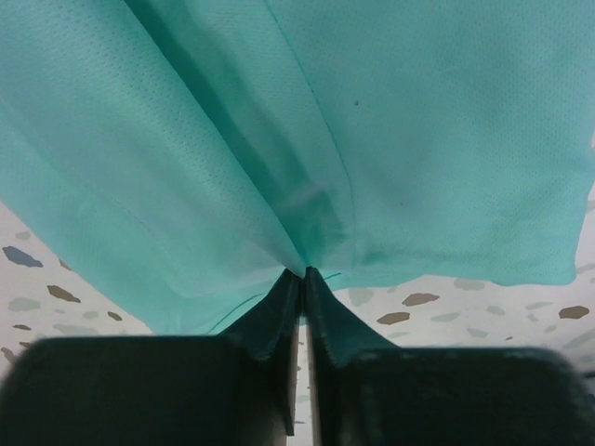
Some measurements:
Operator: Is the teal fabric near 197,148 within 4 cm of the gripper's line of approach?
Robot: no
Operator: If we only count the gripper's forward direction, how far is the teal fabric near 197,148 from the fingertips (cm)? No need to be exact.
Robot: 2 cm
